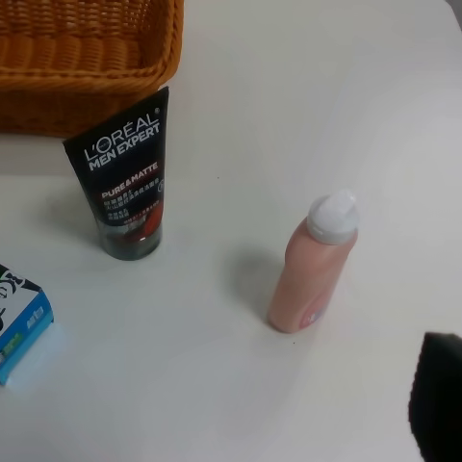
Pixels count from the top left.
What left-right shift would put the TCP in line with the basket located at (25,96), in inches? Left 4.5in.
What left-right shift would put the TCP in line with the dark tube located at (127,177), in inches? Left 1.2in.
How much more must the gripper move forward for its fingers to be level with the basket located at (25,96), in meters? Approx. 0.364m.
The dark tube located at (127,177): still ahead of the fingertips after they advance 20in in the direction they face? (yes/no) No.
